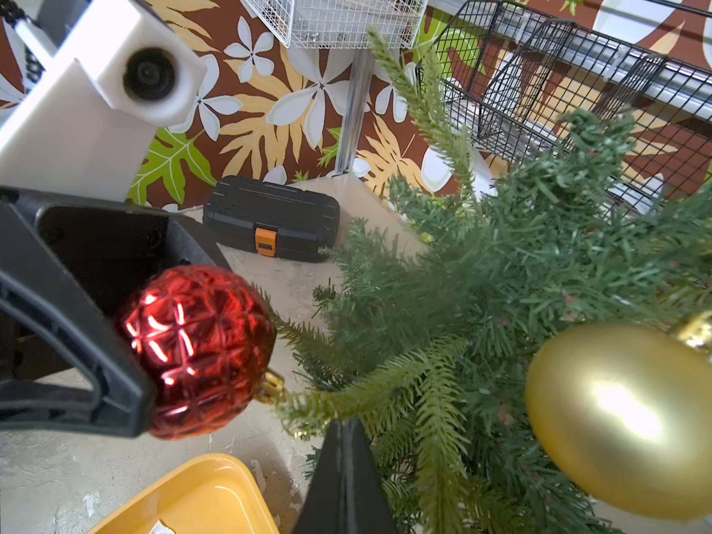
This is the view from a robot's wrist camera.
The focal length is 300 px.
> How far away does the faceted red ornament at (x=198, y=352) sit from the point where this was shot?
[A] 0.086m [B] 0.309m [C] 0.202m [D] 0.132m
A
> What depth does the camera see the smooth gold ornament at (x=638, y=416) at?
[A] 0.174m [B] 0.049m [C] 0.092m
C
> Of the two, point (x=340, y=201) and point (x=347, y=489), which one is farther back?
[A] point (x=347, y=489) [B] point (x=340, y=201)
B
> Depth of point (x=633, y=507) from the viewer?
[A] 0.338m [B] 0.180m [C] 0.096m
C
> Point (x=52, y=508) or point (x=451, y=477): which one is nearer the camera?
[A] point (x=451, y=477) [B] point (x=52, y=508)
A
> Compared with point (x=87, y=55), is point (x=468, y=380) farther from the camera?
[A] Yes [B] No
A
